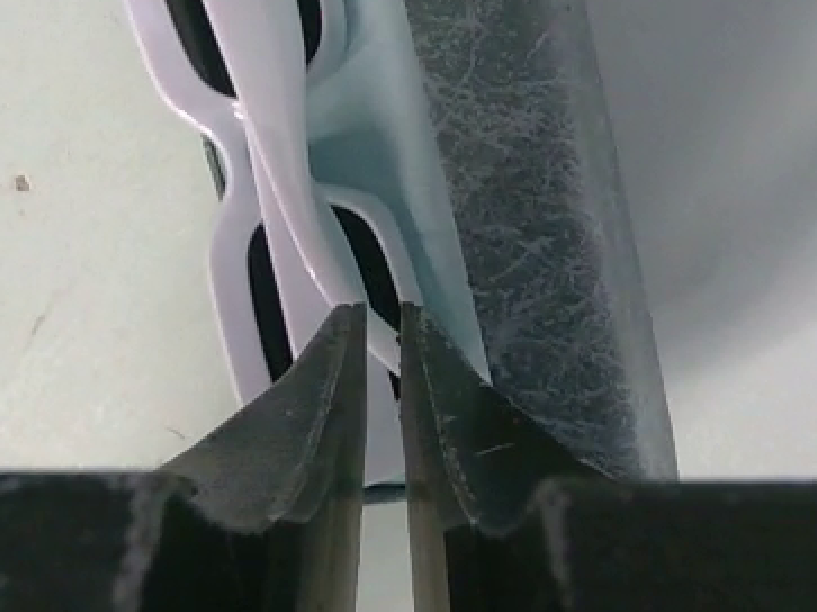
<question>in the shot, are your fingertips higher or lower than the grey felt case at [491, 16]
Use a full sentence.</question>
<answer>The fingertips are lower in the shot.</answer>
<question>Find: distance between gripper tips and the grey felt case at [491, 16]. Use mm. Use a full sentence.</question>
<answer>The distance from the fingertips to the grey felt case at [491, 16] is 63 millimetres.</answer>
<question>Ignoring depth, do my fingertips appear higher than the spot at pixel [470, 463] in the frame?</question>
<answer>Yes.</answer>
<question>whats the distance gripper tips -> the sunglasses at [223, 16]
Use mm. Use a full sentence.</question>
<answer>The gap between the jaw tips and the sunglasses at [223, 16] is about 63 millimetres.</answer>
